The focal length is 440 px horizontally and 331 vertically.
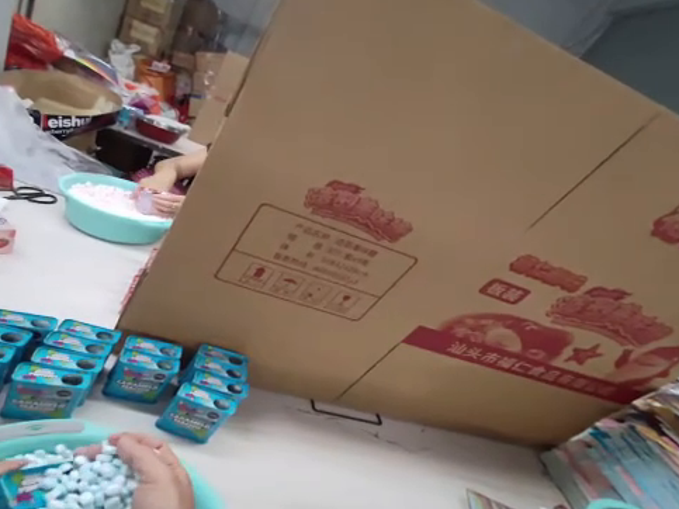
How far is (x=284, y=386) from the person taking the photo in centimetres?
73.5

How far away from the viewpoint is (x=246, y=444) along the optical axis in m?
0.59

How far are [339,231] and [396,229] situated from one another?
74 mm

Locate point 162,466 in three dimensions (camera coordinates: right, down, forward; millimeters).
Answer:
(-128, 204, 282)

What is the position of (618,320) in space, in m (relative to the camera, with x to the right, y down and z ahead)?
(0.435, 0.144, 0.761)

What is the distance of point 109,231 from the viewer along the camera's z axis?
3.111 ft

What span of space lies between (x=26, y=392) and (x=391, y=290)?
0.50 metres

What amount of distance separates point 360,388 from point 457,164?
505 millimetres

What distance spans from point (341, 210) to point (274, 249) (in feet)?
0.36

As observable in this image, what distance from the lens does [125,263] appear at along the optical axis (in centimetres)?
92.5

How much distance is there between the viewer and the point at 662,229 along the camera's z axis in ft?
2.17

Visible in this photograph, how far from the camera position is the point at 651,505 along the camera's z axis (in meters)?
0.76

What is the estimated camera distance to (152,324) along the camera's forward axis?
62.8 cm

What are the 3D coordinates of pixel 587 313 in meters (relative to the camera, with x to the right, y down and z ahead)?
(0.377, 0.127, 0.738)

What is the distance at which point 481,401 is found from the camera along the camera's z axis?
2.789 feet

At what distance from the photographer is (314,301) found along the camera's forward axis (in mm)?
641

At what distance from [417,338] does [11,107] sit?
127.2cm

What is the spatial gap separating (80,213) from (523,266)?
0.91 meters
